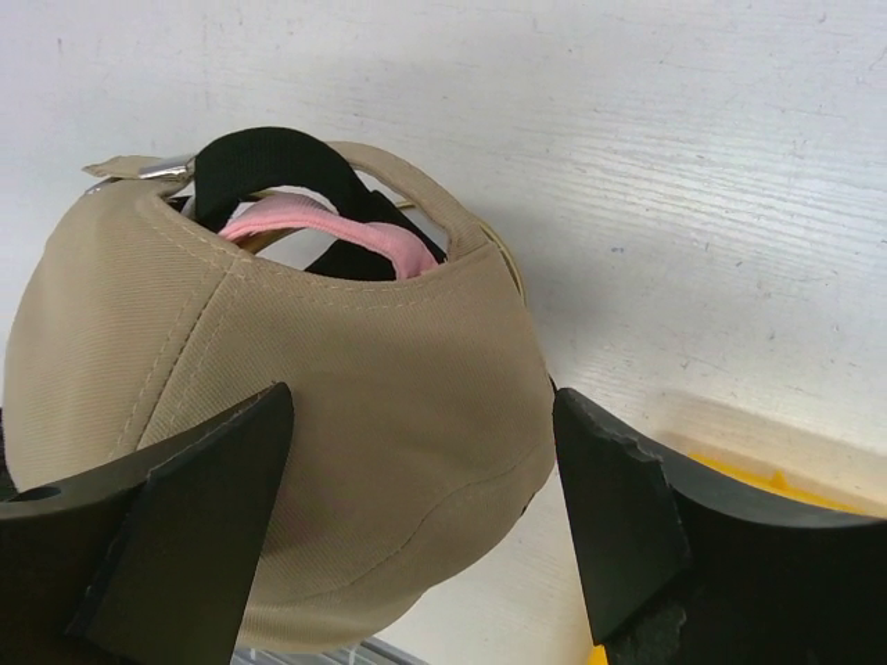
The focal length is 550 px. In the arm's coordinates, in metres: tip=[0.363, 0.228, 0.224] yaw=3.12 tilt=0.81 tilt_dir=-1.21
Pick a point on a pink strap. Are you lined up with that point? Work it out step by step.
Pink strap: at (282, 211)
Where the gripper would land if lowered vertically: (433, 393)
Error right in the picture ~ -0.032 m
Error up in the picture ~ 0.050 m
Picture right, in the arm's axes = (cos(yaw), sin(yaw)) = (cos(3.12), sin(3.12)) = (-1.000, 0.022)
Picture up, in the arm's axes = (-sin(yaw), cos(yaw)) = (-0.022, -1.000)
Move = error right * picture right + error up * picture up = -0.032 * (-1.000, 0.022) + 0.050 * (-0.022, -1.000) = (0.031, -0.051) m
Target = tip + move = (0.363, 0.228) + (0.031, -0.051) = (0.394, 0.177) m
Length of the move = sqrt(0.031**2 + (-0.051)**2) = 0.060 m
Lined up (within 0.02 m)? 0.060 >= 0.02, so no
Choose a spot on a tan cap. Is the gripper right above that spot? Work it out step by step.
Tan cap: at (153, 324)
Where the gripper would land if lowered vertically: (433, 393)
Error right in the picture ~ -0.057 m
Error up in the picture ~ 0.023 m
Picture right, in the arm's axes = (cos(yaw), sin(yaw)) = (cos(3.12), sin(3.12)) = (-1.000, 0.022)
Picture up, in the arm's axes = (-sin(yaw), cos(yaw)) = (-0.022, -1.000)
Move = error right * picture right + error up * picture up = -0.057 * (-1.000, 0.022) + 0.023 * (-0.022, -1.000) = (0.056, -0.024) m
Target = tip + move = (0.363, 0.228) + (0.056, -0.024) = (0.419, 0.204) m
Length of the move = sqrt(0.056**2 + (-0.024)**2) = 0.061 m
Lined up (within 0.02 m)? 0.061 >= 0.02, so no
